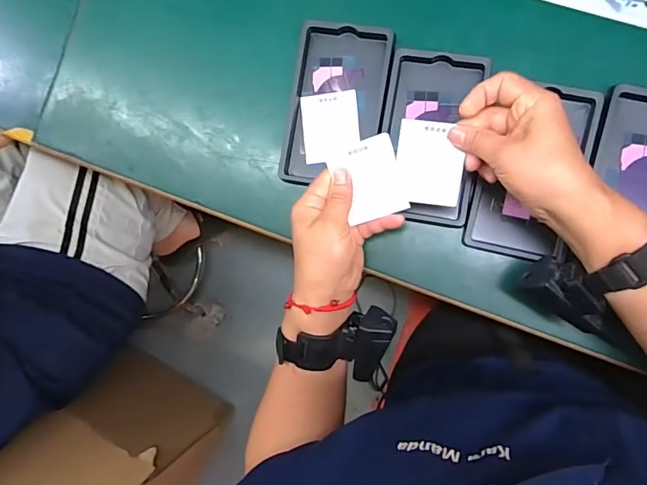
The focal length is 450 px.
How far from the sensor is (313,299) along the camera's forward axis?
0.373 meters

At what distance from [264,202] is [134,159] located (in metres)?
0.151

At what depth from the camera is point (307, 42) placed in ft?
1.480

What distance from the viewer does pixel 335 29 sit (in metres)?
0.442

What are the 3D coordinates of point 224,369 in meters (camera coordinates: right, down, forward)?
(-0.268, 0.346, 1.260)

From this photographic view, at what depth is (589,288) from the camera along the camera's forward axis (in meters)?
0.333

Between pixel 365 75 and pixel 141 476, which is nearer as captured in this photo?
pixel 365 75

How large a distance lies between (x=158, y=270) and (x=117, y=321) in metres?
0.380

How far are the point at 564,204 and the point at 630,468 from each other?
0.170 meters

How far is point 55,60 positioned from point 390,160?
0.396 metres

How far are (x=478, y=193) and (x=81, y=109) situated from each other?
428mm

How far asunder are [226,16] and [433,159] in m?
0.274

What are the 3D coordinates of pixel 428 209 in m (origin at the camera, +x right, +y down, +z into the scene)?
(0.100, -0.031, 0.422)

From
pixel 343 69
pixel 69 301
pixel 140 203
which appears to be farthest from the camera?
pixel 140 203

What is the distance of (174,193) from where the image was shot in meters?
0.483

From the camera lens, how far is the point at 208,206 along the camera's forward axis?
0.481 metres

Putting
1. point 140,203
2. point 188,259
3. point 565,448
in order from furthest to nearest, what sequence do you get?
1. point 188,259
2. point 140,203
3. point 565,448

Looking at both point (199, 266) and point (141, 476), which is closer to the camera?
point (141, 476)

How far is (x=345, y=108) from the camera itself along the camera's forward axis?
1.481 feet

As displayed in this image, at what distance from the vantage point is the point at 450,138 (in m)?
0.365

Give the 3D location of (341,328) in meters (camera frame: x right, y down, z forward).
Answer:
(0.016, 0.077, 0.402)

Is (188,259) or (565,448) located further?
(188,259)

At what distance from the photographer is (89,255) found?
0.724m
